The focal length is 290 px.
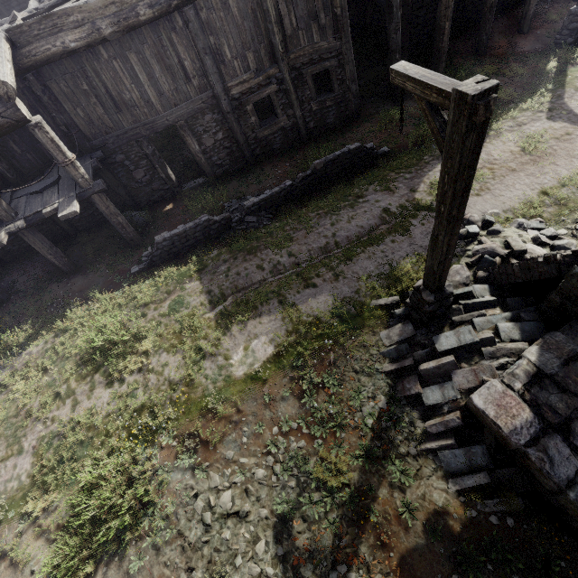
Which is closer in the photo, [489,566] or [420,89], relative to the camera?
[420,89]

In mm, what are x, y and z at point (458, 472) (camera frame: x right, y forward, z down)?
(2875, 4906, 3120)

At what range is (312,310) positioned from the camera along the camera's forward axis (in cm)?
718

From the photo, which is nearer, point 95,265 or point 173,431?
point 173,431

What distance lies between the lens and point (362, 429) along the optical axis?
5551 millimetres

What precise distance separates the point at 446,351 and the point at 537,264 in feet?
7.49

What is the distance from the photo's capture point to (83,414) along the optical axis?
6559mm

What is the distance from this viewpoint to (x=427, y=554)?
4.41 metres

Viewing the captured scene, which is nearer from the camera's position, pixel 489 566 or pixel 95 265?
pixel 489 566

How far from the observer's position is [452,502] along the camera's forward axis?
4.70 metres

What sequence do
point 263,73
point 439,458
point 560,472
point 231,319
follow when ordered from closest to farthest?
point 560,472
point 439,458
point 231,319
point 263,73

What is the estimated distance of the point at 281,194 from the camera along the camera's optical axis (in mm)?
9688

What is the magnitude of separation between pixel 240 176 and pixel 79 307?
7.32m

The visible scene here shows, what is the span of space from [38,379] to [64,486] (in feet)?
9.36

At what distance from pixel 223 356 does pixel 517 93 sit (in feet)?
46.2

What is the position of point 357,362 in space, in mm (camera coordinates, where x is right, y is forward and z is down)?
(1493, 6328, 1612)

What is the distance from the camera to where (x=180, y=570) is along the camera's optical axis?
482cm

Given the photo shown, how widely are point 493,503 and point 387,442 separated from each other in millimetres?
1689

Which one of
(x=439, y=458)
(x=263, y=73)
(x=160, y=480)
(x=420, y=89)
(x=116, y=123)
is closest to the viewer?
(x=420, y=89)

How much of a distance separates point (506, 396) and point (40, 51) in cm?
1323

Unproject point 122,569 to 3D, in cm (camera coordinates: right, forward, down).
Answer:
(-286, 496, 482)

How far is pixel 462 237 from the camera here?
752cm

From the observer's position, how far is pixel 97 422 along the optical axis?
21.3ft
